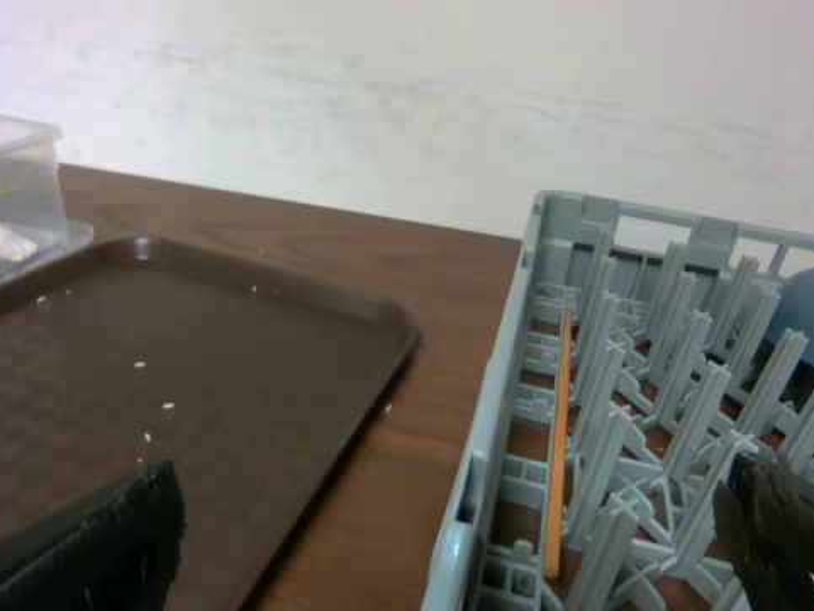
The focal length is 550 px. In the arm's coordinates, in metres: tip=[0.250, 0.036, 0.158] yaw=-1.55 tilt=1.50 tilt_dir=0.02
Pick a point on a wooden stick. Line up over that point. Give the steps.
Wooden stick: at (557, 443)
Spot straight below the gripper: below the image
Gap right in the image: about 0.077 m
Gap up in the image: about 0.171 m
Image right, in the arm's axes = (cos(yaw), sin(yaw)) = (cos(-1.55), sin(-1.55)) = (0.021, -1.000)
Image up, in the arm's axes = (-sin(yaw), cos(yaw)) = (1.000, 0.021)
Move = gap right * image right + gap up * image up = 0.077 * (0.021, -1.000) + 0.171 * (1.000, 0.021) = (0.173, -0.073) m
Target = tip + move = (0.250, 0.036) + (0.173, -0.073) = (0.423, -0.037) m
Length of the move = sqrt(0.173^2 + (-0.073)^2) = 0.188 m
Lined up before moving (within 0.02 m)? 0.188 >= 0.02, so no
